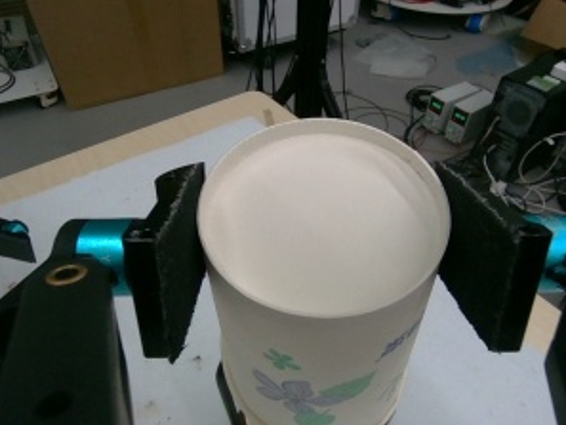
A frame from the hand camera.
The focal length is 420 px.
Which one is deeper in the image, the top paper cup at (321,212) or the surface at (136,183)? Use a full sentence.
Measured from the camera, the farther of the surface at (136,183) and the top paper cup at (321,212) is the surface at (136,183).
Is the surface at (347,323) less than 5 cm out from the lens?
Nope
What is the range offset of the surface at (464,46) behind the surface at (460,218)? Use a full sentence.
From the camera, the surface at (464,46) is more distant than the surface at (460,218) by 228.4 cm.
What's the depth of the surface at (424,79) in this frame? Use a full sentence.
The distance between the lens and the surface at (424,79) is 210.7 cm.
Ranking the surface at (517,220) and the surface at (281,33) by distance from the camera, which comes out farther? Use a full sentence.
Of the surface at (517,220) and the surface at (281,33), the one farther from the camera is the surface at (281,33).
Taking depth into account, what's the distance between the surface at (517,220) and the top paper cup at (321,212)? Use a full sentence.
The 3D distance between the surface at (517,220) and the top paper cup at (321,212) comes to 3.9 cm.
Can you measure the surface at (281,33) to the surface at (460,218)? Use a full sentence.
As the crow flies, the surface at (281,33) to the surface at (460,218) is 217.1 cm.
